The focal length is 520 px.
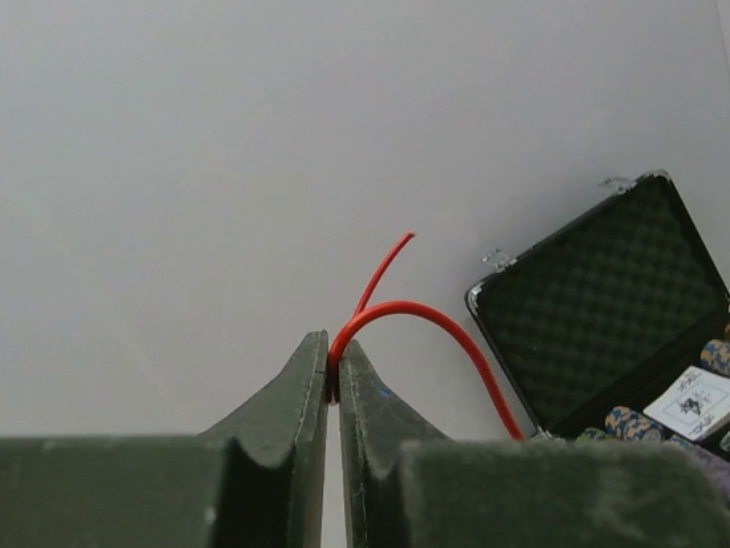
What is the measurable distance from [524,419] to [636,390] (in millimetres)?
135

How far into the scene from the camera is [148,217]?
1.627 ft

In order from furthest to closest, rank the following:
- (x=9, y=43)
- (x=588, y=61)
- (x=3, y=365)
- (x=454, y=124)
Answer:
(x=588, y=61), (x=454, y=124), (x=3, y=365), (x=9, y=43)

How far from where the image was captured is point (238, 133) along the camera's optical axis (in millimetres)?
511

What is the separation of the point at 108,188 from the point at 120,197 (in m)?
0.01

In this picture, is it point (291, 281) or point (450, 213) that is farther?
point (450, 213)

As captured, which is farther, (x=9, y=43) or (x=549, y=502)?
(x=9, y=43)

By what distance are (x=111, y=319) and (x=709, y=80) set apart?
0.79m

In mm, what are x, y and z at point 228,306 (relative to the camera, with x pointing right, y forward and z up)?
(-143, 539, -34)

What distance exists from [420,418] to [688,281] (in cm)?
70.1

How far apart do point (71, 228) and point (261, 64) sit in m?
0.24

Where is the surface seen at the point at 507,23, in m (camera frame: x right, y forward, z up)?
(0.158, 0.591, 0.279)

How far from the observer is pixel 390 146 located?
56.9 centimetres

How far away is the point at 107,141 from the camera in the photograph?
0.47 meters

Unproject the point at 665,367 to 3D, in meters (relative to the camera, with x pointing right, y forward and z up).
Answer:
(0.363, 0.642, -0.114)

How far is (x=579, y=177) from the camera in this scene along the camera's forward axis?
0.66 metres

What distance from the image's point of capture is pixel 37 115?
1.466 feet

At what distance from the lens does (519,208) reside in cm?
64.1

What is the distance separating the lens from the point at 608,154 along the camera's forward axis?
673 mm

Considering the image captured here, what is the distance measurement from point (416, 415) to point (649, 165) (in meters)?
0.73

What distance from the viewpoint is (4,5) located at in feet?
1.39

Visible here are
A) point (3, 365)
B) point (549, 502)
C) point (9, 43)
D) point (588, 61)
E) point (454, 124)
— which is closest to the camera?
point (549, 502)

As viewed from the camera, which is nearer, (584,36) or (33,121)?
(33,121)
